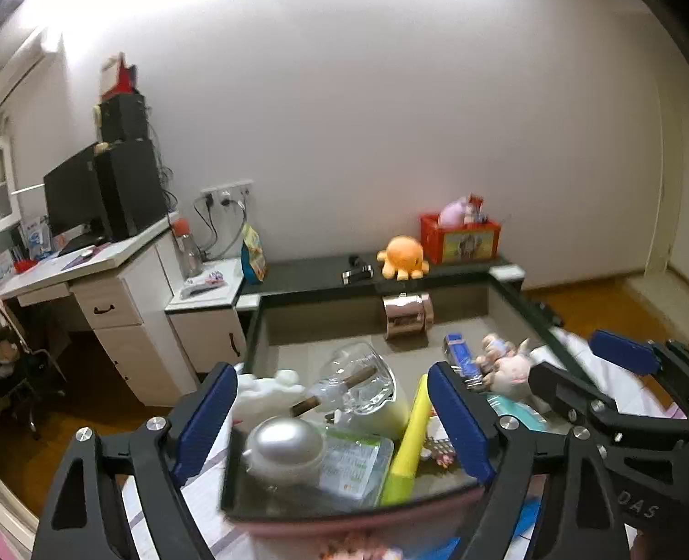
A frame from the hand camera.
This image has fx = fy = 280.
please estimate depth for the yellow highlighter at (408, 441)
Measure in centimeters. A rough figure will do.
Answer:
Around 16 centimeters.
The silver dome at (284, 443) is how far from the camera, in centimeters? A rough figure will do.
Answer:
Maybe 13 centimeters.
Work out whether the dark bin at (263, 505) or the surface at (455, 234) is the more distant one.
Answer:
The surface at (455, 234) is farther.
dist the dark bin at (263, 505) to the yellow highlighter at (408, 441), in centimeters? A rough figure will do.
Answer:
Estimated: 10 centimeters.
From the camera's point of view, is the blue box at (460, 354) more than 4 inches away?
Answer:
yes
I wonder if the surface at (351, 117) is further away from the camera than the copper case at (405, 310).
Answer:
yes
